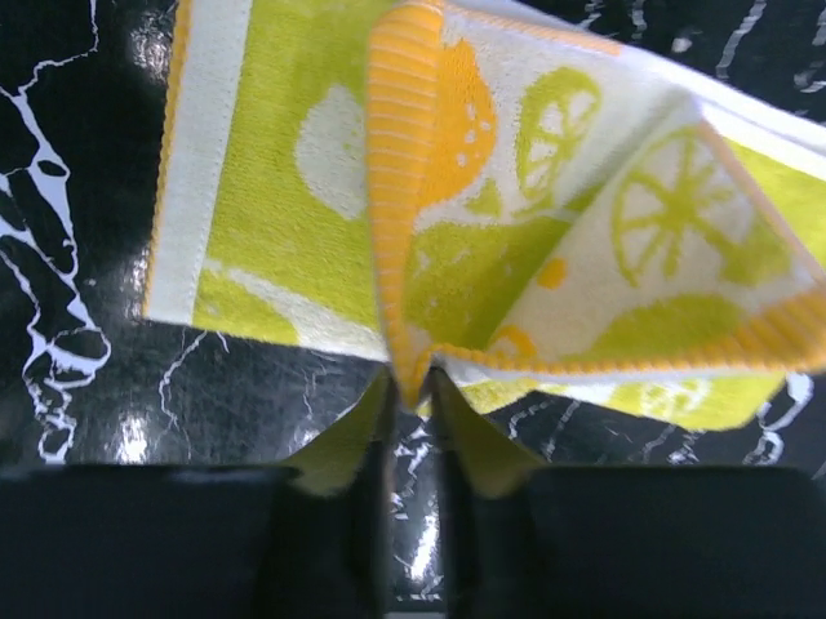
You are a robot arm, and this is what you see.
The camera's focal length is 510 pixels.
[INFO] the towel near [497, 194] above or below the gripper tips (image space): above
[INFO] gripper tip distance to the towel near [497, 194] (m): 0.068
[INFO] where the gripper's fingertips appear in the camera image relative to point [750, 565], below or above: above
